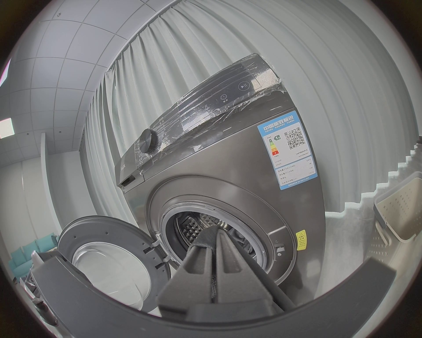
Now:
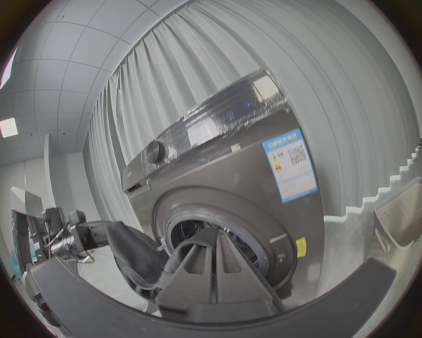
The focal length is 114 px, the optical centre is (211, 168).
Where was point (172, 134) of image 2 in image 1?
[165, 122]
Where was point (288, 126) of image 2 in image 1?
[285, 109]
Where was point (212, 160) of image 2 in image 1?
[205, 146]
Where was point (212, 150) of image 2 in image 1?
[205, 136]
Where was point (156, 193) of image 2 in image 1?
[149, 184]
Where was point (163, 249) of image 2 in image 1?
[158, 245]
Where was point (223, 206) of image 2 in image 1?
[218, 195]
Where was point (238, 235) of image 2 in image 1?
[235, 228]
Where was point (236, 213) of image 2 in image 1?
[231, 203]
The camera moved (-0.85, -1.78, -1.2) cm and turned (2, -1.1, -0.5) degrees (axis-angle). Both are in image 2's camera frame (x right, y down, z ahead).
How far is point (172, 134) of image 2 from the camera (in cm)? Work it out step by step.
In image 1: (165, 122)
Lens distortion: too large to triangulate
Estimated depth ≈ 25.2 cm
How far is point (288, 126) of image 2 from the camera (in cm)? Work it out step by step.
In image 1: (285, 109)
Lens distortion: too large to triangulate
Estimated depth ≈ 15.7 cm
